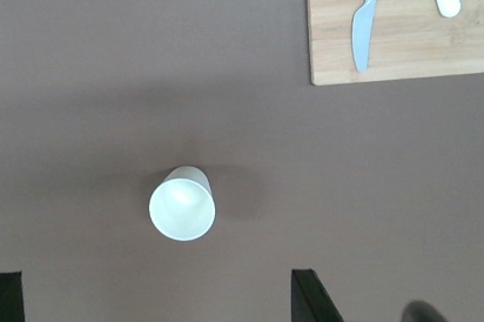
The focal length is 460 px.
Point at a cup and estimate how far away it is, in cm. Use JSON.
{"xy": [182, 207], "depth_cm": 54.4}
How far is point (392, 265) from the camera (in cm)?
60.2
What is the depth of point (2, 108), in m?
0.608
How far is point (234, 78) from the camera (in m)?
0.575
